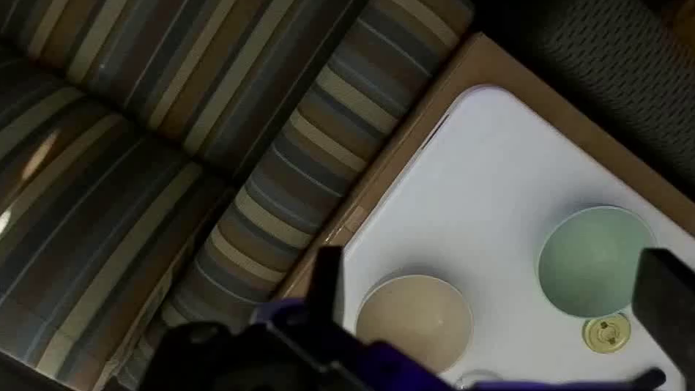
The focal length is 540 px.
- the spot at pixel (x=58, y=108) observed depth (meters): 0.86
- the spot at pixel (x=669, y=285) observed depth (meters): 0.13
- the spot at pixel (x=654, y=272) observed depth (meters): 0.14
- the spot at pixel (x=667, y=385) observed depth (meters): 0.75
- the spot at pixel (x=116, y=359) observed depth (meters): 0.78
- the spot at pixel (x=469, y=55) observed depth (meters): 0.70
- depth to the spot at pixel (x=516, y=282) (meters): 0.72
